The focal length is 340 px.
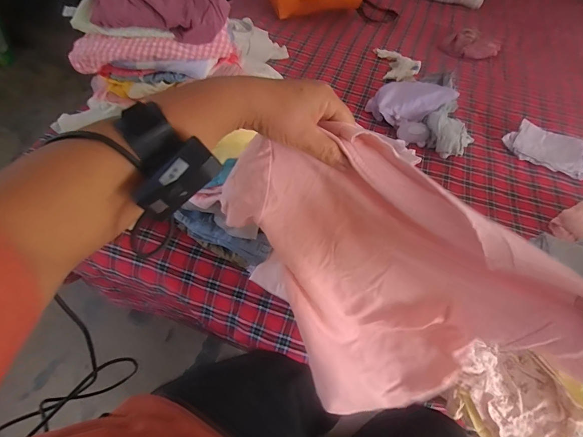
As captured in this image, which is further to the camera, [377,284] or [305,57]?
[305,57]

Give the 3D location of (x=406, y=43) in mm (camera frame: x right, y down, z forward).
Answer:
(426, -652, 1280)

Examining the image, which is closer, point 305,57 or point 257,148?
point 257,148

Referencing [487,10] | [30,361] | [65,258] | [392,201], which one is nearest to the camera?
[65,258]

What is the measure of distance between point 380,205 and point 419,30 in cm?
131.3

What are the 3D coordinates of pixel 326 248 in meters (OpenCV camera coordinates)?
(0.040, 0.035, 0.390)

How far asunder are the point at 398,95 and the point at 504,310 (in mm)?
746

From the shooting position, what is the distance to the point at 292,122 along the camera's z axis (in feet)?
1.015

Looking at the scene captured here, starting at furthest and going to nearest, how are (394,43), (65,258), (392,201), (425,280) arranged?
(394,43) → (425,280) → (392,201) → (65,258)

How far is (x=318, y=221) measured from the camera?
37.8 cm

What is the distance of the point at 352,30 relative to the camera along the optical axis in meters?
1.293

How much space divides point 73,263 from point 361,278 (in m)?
0.291

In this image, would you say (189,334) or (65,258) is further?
(189,334)

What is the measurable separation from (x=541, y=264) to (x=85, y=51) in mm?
838

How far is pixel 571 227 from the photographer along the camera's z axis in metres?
0.714

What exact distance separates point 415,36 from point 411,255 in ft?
4.142

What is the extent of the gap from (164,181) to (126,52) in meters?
0.570

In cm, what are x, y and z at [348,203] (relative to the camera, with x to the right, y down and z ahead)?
(6.0, -1.6, 36.2)

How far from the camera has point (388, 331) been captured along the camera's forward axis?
1.470 ft

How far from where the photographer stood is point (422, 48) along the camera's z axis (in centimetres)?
126.0

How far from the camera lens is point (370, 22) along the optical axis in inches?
53.59

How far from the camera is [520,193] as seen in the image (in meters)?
0.813

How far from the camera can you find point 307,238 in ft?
1.249
